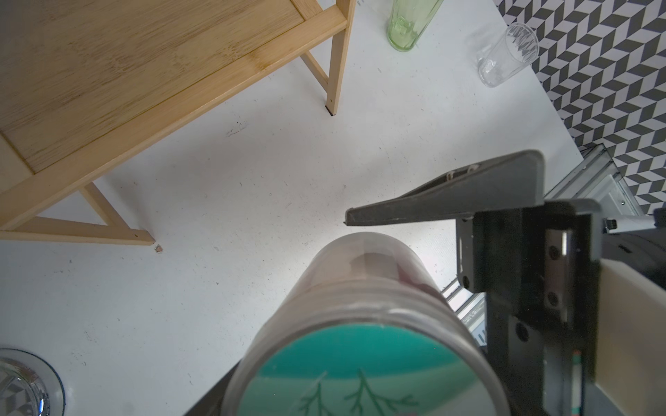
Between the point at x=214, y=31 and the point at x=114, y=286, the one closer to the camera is the point at x=214, y=31.
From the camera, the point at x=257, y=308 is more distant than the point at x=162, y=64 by 0.157 metres.
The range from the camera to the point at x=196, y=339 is 0.335 metres.
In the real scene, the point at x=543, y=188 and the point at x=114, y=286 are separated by 0.470 metres, point to point.
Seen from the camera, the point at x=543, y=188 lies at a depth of 0.089 metres.
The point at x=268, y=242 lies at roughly 0.366 metres from the camera.
